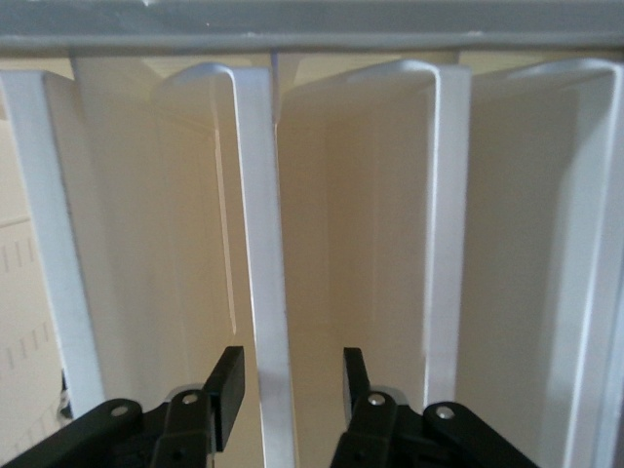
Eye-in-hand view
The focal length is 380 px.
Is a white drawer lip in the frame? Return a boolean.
True

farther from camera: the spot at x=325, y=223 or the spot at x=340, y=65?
The spot at x=325, y=223.

